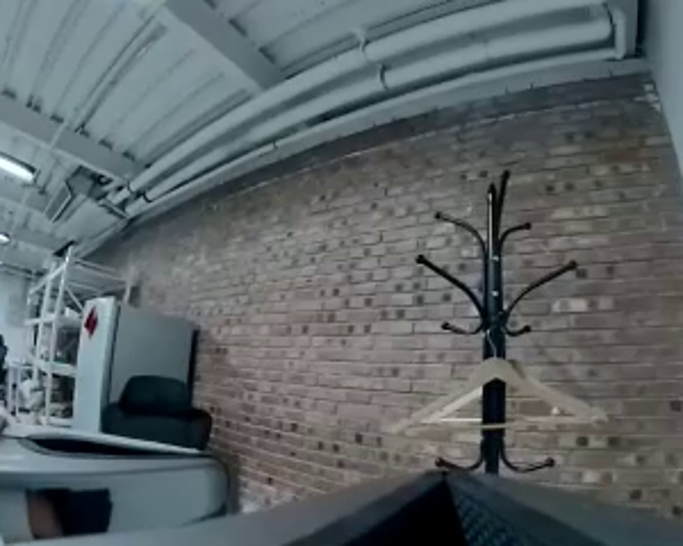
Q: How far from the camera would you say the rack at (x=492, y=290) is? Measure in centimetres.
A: About 73.0 centimetres
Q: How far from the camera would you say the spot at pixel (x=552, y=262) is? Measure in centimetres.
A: About 101.6 centimetres
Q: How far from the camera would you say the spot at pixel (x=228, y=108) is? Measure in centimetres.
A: About 225.5 centimetres
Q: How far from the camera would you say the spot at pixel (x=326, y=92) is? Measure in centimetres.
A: About 158.9 centimetres
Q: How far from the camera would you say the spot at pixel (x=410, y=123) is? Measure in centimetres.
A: About 161.3 centimetres
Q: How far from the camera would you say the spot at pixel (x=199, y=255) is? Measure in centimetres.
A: About 245.7 centimetres
